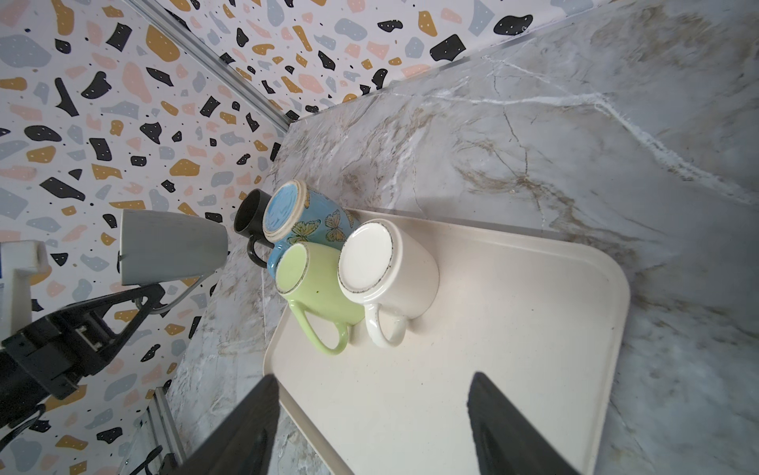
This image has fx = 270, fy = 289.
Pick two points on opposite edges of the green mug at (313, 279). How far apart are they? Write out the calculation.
True size ≈ 12.0 cm
Edge pixels: (292, 245), (348, 332)
Size in pixels = √((348 - 292)² + (332 - 245)²) = 103 px
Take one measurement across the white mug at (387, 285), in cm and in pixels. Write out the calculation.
True size ≈ 10.5 cm
Edge pixels: (342, 249), (422, 313)
Size in pixels = √((422 - 342)² + (313 - 249)²) = 102 px
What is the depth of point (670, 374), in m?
0.169
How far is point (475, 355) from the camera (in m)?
0.240
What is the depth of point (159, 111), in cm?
60.7
